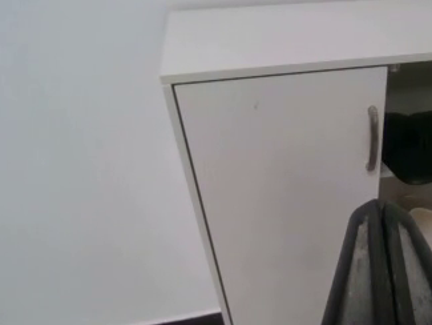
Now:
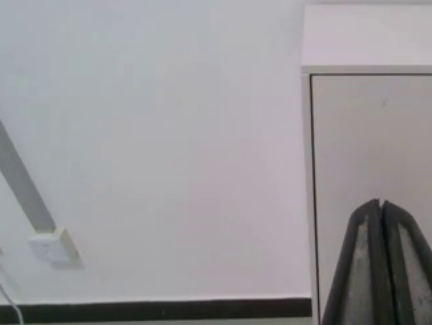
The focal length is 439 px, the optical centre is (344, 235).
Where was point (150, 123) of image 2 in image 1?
[16, 151]
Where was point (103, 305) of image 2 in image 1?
out of view
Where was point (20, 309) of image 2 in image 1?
out of view
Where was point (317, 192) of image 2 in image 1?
[202, 204]
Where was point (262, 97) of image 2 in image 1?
[140, 112]
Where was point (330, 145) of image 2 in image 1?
[207, 154]
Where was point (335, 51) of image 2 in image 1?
[197, 57]
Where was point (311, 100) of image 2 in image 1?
[177, 110]
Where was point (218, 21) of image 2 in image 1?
[76, 36]
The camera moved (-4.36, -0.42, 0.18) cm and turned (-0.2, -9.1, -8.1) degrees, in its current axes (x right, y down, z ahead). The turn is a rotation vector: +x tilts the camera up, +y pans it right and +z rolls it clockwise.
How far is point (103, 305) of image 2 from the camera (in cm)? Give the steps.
Same point in image 1: out of view, so can't triangulate
Estimated depth ≈ 106.5 cm
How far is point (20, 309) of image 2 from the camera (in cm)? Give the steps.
Same point in image 1: out of view, so can't triangulate
Estimated depth ≈ 106.5 cm
